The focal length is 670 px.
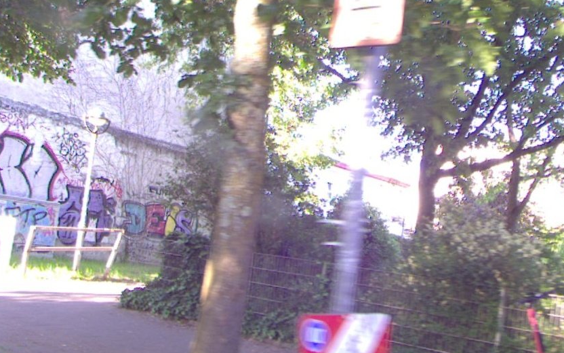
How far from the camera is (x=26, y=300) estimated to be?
11.3 meters

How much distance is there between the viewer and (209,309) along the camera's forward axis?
32.6 feet

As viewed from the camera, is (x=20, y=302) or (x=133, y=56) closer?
(x=133, y=56)

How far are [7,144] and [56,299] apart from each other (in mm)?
8590

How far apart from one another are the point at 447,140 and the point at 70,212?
715 inches

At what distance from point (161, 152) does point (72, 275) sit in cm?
868

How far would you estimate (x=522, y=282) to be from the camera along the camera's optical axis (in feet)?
23.9

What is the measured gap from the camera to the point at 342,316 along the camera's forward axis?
28.0 ft

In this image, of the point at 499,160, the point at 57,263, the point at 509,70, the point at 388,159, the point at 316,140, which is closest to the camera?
the point at 509,70

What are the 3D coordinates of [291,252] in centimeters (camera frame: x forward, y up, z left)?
(1011, -110, -17)

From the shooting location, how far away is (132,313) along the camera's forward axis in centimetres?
1076

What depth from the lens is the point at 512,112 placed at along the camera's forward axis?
13923 millimetres

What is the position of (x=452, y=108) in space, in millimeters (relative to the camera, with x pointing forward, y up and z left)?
(3943, 389, -1024)

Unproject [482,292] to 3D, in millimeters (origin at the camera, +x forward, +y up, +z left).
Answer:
(7453, -1278, -2314)

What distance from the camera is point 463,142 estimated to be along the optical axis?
12.6m

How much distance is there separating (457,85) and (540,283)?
440cm

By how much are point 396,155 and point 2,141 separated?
11.0 meters

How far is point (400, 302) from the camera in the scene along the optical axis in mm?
8076

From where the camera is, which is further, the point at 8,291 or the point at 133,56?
the point at 8,291

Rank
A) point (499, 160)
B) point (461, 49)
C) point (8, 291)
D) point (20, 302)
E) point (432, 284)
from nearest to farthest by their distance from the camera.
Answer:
point (461, 49), point (432, 284), point (20, 302), point (8, 291), point (499, 160)

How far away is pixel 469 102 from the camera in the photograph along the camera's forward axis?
3.62m

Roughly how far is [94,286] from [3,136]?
21.6 feet

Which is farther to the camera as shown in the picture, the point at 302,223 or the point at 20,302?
the point at 20,302
